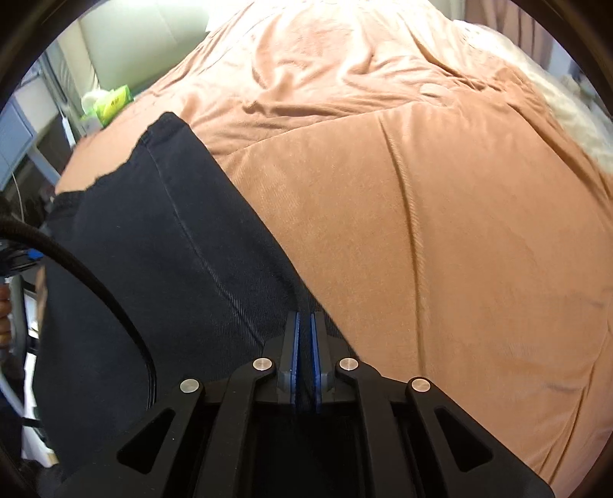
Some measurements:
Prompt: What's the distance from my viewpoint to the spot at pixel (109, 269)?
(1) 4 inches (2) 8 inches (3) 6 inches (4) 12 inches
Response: (3) 6 inches

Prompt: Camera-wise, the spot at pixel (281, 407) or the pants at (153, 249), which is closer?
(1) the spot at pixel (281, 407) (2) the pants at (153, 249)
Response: (1) the spot at pixel (281, 407)

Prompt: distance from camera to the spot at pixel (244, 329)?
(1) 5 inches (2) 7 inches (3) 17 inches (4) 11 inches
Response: (1) 5 inches

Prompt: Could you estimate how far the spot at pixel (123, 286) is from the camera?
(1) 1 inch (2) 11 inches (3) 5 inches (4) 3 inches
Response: (3) 5 inches

